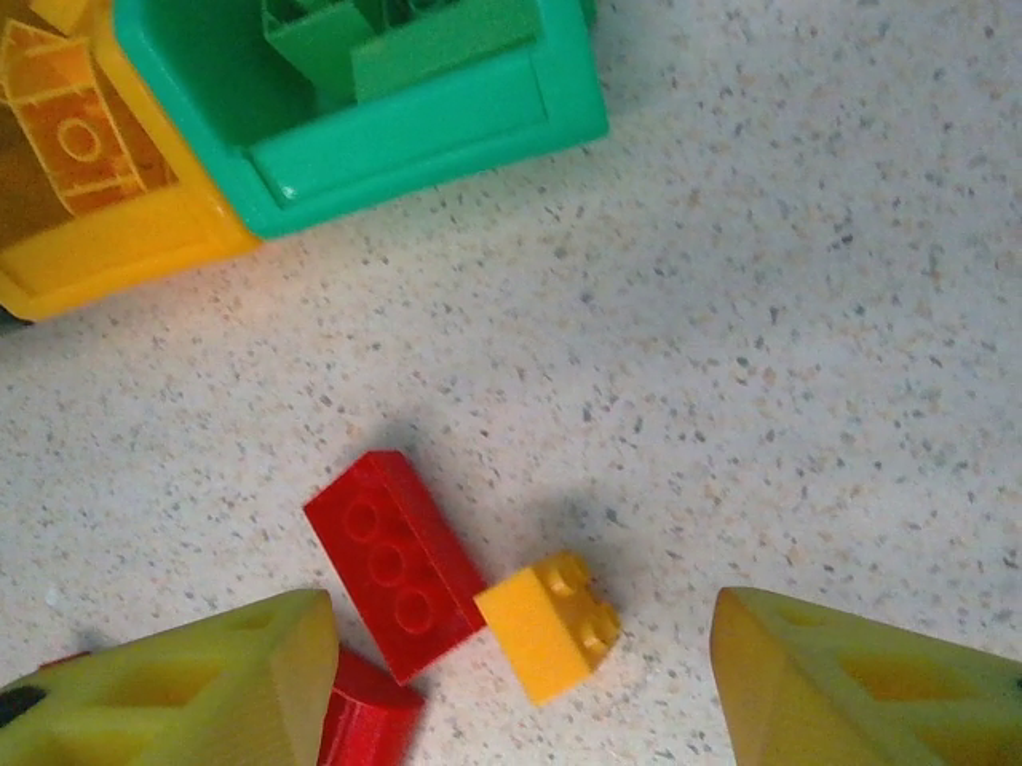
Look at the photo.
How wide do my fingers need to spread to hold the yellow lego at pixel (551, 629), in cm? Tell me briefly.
The yellow lego at pixel (551, 629) is roughly 3.0 cm across.
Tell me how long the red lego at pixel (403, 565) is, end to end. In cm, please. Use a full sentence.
Measured along its longest side, the red lego at pixel (403, 565) is about 6.3 cm.
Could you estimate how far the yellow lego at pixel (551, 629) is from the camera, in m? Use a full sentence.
The yellow lego at pixel (551, 629) is at a depth of 0.160 m.
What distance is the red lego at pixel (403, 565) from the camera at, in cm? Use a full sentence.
The depth of the red lego at pixel (403, 565) is 18.9 cm.
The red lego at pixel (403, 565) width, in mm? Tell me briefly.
The red lego at pixel (403, 565) is roughly 37 mm across.
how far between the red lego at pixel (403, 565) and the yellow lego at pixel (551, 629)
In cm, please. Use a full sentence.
The estimated distance from the yellow lego at pixel (551, 629) to the red lego at pixel (403, 565) is 5.3 cm.
